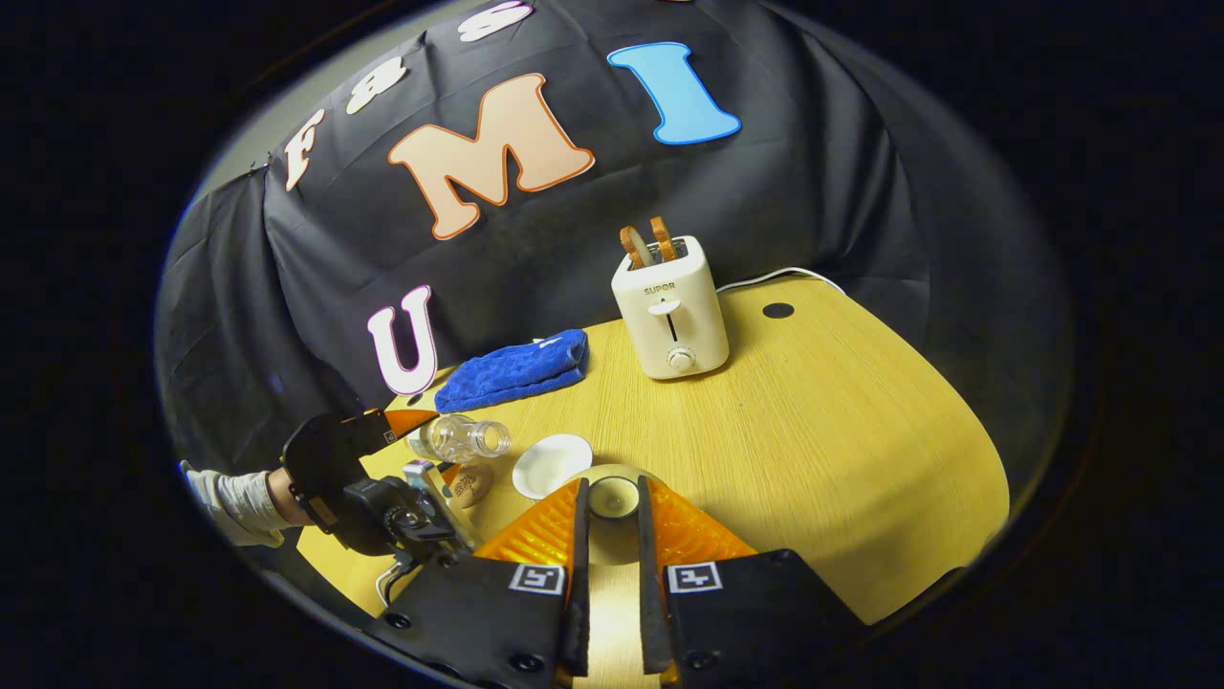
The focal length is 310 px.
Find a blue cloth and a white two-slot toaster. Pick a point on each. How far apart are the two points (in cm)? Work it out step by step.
Blue cloth: at (533, 369), depth ≈ 52.5 cm
White two-slot toaster: at (665, 290), depth ≈ 34.8 cm
Offset in the image plane ≈ 23.1 cm
Depth offset = 52.5 − 34.8 = 17.7 cm
Straight-line distance = √(offset in the image plane² + depth offset²) = √(23.1² + 17.7²) = 29.1 cm
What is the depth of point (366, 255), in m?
0.604
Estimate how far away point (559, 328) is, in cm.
72.7
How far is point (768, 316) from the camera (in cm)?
48.0
